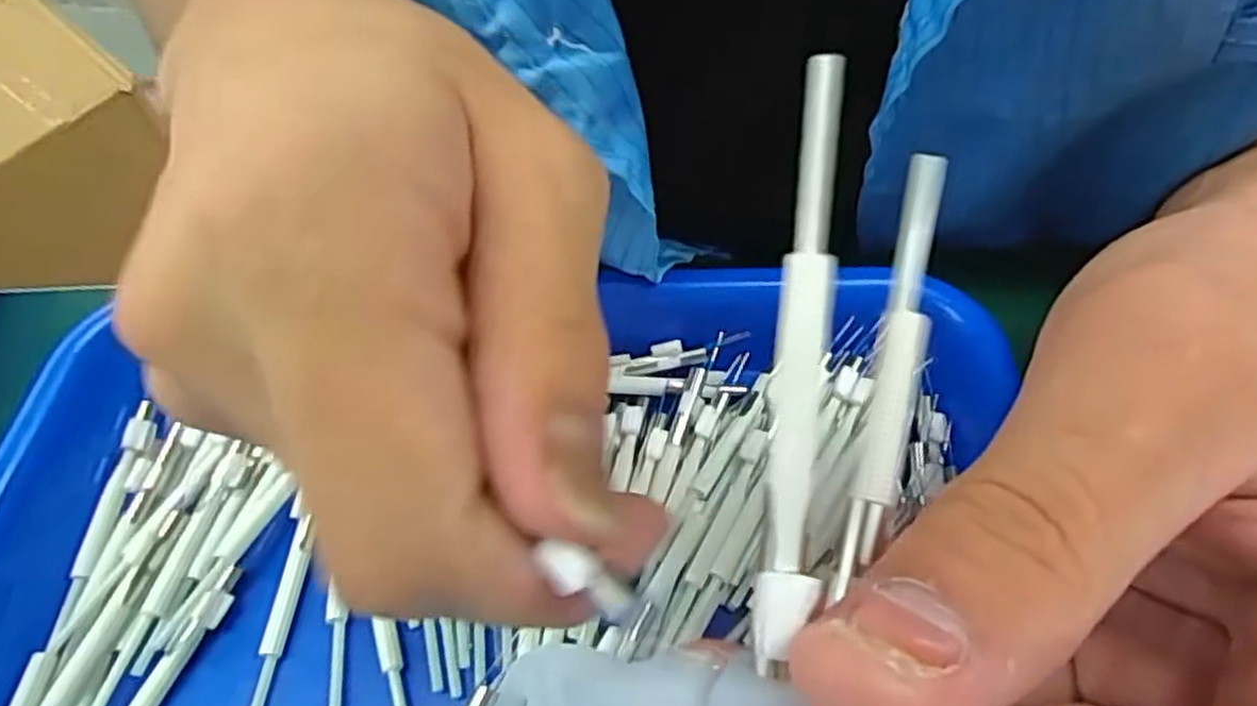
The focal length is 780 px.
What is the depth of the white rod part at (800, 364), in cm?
8.4
